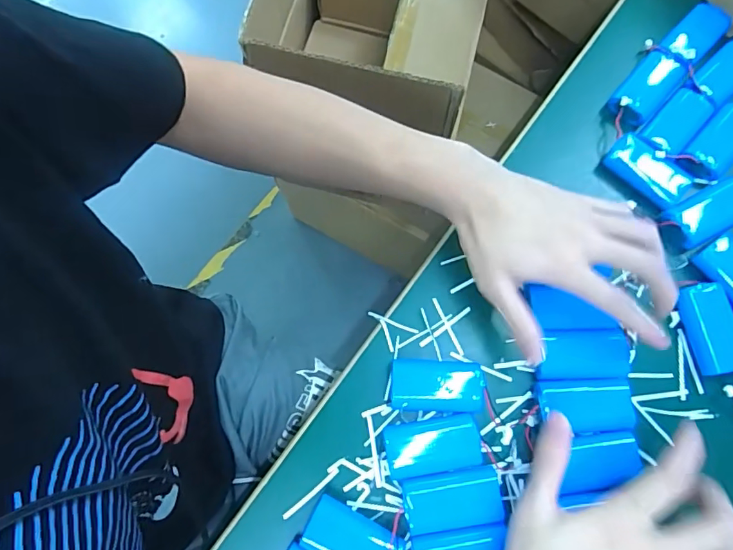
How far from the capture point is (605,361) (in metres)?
0.369

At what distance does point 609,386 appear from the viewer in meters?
0.365

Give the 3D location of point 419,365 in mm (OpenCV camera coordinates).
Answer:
(40, 68, 370)

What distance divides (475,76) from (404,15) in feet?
0.715

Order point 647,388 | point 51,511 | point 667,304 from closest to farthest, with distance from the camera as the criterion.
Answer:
point 51,511 → point 667,304 → point 647,388

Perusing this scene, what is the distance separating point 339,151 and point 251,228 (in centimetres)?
84.5

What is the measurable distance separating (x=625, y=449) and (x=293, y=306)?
811 mm

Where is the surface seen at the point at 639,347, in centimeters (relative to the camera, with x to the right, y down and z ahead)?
(21.4, 5.7, 38.4)

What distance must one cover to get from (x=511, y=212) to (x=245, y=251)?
2.949 ft

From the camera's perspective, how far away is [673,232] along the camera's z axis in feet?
1.316

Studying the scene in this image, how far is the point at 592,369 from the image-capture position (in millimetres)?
368

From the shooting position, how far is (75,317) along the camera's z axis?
0.297 meters

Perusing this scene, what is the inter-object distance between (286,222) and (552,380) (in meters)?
0.889

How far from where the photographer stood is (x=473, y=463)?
0.350m

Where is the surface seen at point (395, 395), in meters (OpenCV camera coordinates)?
(0.021, 0.091, 0.367)

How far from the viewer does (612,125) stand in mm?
434

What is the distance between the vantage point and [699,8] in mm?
445

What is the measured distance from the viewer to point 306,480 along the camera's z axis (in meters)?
0.362

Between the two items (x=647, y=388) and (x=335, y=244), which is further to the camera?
(x=335, y=244)

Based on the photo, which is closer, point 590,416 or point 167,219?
point 590,416

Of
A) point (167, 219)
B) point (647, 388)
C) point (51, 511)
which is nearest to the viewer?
point (51, 511)

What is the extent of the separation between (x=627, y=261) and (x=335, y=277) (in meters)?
0.803

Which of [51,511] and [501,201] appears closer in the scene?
[51,511]
